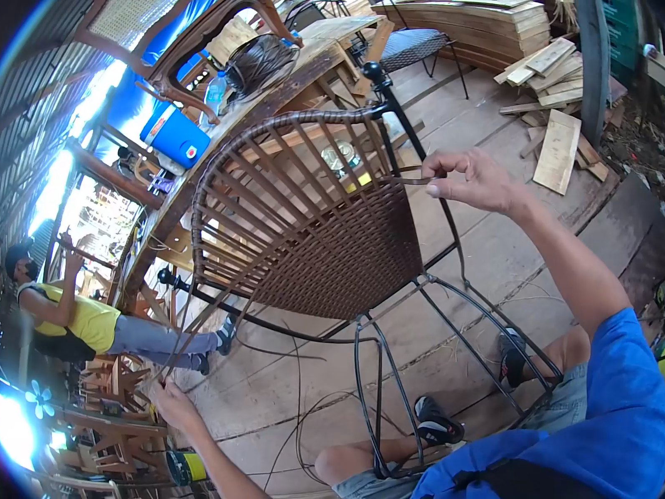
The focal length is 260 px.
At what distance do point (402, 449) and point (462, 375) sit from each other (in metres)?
0.359

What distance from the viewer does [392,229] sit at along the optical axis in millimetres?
410

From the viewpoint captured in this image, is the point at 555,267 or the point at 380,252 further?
the point at 380,252

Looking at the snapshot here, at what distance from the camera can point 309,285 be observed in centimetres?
44.1

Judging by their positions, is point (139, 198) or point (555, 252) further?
point (139, 198)

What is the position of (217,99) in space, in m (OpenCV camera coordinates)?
(-0.485, -0.623, 0.846)

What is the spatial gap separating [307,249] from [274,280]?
0.077m

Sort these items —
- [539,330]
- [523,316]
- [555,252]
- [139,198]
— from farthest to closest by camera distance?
[139,198] → [523,316] → [539,330] → [555,252]

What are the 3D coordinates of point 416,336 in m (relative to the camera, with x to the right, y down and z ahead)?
(0.320, 0.332, 0.904)

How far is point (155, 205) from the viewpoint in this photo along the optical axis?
0.930 m

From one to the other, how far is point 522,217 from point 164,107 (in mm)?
1023

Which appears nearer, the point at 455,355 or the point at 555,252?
the point at 555,252

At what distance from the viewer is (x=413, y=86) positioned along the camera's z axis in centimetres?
145.1

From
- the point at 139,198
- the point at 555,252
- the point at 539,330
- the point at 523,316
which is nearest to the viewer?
the point at 555,252

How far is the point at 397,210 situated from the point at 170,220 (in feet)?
3.078

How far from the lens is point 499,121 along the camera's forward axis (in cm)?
101.9

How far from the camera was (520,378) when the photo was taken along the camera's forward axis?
53.5 cm

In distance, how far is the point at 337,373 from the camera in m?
0.996

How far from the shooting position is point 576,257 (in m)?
0.190

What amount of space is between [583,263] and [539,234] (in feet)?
0.239

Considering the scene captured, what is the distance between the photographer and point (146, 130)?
2.118 ft

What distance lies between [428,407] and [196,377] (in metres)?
1.624

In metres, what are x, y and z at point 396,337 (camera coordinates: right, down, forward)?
(0.250, 0.346, 0.941)
